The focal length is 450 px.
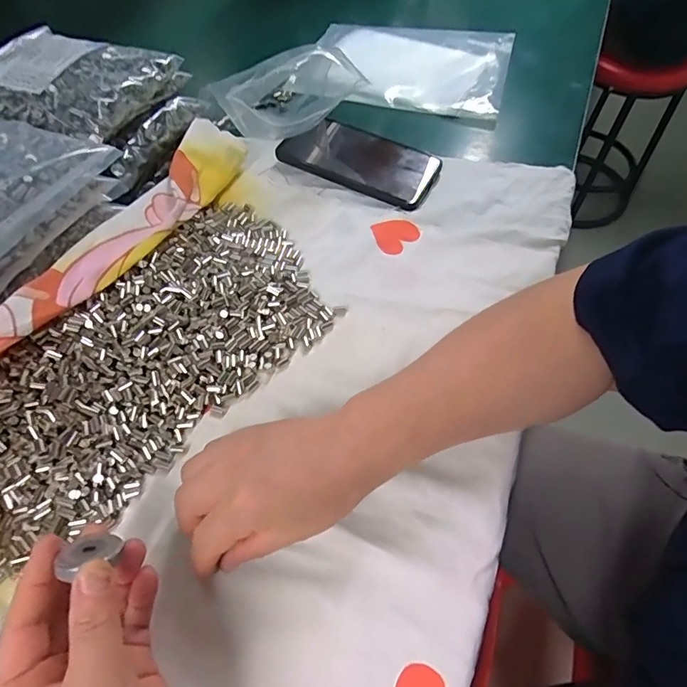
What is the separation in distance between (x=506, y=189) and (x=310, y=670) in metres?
0.434

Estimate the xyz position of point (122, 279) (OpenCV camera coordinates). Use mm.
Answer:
(-181, -52, 368)

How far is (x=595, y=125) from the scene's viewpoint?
4.703 ft

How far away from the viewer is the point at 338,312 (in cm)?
37.4

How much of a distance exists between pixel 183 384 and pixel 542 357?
24.9 cm

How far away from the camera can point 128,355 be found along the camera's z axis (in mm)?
338

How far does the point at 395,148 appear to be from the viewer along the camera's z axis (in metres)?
0.471

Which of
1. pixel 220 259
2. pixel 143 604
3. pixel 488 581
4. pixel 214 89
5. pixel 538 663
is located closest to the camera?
pixel 143 604

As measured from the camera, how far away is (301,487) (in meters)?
0.239

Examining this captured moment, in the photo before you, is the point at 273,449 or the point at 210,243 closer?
the point at 273,449

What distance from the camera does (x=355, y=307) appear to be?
37.8cm

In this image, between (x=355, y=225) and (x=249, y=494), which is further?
(x=355, y=225)

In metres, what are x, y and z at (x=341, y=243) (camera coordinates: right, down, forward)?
(-0.002, -0.093, 0.417)

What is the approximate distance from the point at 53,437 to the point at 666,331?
38.3 centimetres

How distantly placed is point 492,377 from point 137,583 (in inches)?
9.09

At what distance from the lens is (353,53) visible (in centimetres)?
59.7

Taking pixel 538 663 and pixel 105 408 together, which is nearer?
pixel 105 408

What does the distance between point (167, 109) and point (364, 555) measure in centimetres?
44.1

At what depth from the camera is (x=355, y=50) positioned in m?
0.595

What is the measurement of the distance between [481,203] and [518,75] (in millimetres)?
275

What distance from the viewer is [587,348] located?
277 mm

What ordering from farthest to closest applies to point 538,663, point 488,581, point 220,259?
point 538,663
point 220,259
point 488,581

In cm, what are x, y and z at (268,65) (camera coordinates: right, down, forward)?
(-7.1, -26.2, 42.2)
